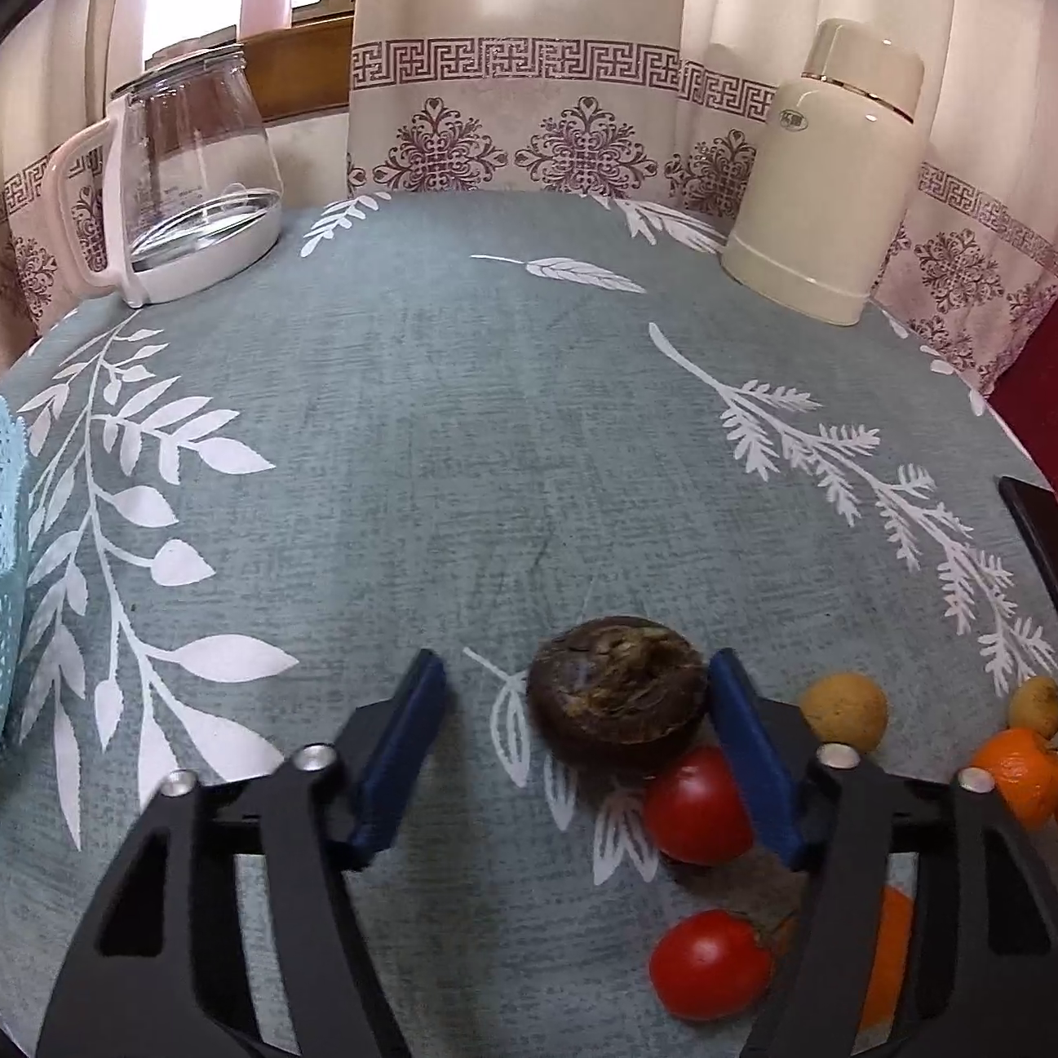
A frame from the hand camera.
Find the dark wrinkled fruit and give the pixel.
(617, 688)
